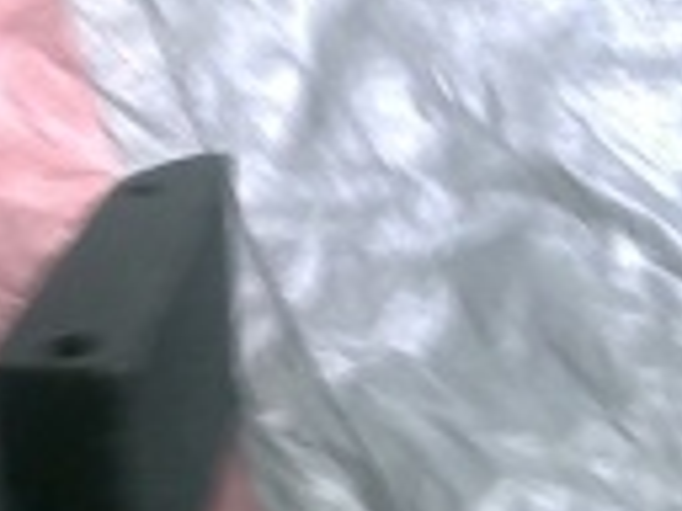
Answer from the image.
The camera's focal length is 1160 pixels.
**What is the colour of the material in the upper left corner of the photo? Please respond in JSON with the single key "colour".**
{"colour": "pink"}

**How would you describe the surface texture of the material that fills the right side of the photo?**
Wrinkled and shiny

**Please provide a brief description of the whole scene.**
The photo is a blurry close-up dominated by a crumpled, silvery sheet of material, with a pink area along the left side. A dark, angular part with small holes in it, probably belonging to the gripper, extends into view from the lower left.

**In this image, which is closer: the spot at (551, 311) or the surface at (199, 444)?**
It's the surface at (199, 444).

**the surface at (487, 375) further from lens than the surface at (114, 258)
(Y/N)**
Y

